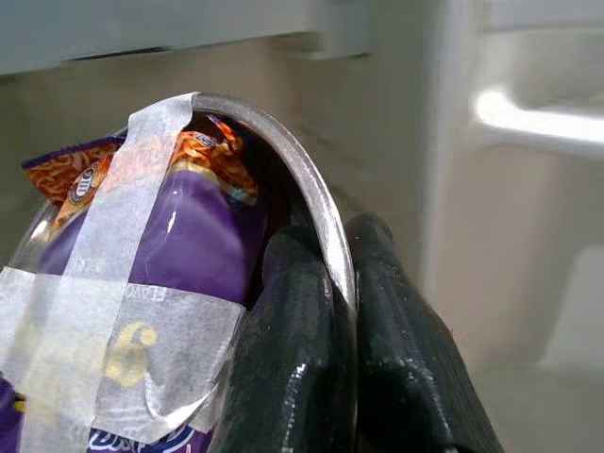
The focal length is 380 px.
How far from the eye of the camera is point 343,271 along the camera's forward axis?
0.243 feet

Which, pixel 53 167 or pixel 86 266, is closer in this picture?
pixel 86 266

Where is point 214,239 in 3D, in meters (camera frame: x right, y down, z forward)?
(-0.025, 0.005, 0.108)

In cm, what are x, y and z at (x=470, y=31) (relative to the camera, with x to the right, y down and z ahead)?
(8.2, -9.3, 18.6)

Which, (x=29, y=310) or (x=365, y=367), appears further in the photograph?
(x=29, y=310)

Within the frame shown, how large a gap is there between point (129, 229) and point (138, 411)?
4.7 centimetres

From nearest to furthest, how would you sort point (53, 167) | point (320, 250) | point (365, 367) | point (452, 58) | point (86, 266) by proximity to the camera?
point (365, 367) → point (320, 250) → point (86, 266) → point (53, 167) → point (452, 58)

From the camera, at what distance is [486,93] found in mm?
206

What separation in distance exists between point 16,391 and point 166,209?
0.065 m

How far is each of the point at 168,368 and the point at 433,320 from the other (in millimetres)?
67

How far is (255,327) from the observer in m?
0.066

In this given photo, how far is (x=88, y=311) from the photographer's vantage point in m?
0.104

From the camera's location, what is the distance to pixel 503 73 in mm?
203

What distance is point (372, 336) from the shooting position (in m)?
0.061

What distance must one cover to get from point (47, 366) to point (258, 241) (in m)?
0.066

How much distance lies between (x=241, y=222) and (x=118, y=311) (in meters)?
0.041

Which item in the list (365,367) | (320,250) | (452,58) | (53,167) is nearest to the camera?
(365,367)

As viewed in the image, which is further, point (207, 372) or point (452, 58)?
point (452, 58)

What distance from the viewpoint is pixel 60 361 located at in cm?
10.2

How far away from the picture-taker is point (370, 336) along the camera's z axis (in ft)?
0.200

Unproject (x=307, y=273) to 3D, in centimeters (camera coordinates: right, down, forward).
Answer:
(0.1, 1.0, 7.3)

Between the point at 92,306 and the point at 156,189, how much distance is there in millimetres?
36

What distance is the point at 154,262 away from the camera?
10.1 centimetres
